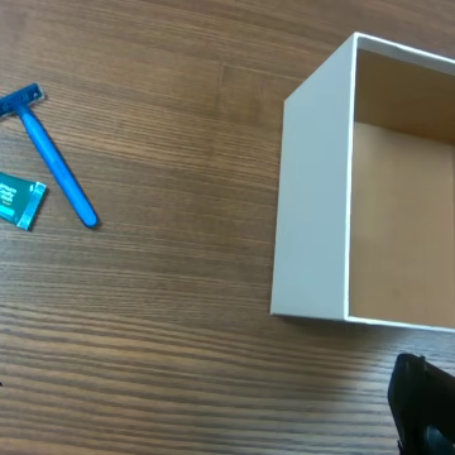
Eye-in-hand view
Aligning the fingers with the blue razor at x=13, y=105, as seen in the wrist camera, takes a vertical move of 2.3 cm up.
Seen from the camera, the blue razor at x=13, y=105 lies at a depth of 29.3 cm.
Relative to the jaws, the side-to-side position of the blue razor at x=13, y=105 is 13.1 cm to the left.
Relative to my fingers, the toothpaste tube is on my left.
In the pointing direction, the distance still to close between the jaws and the toothpaste tube is 19.2 cm.
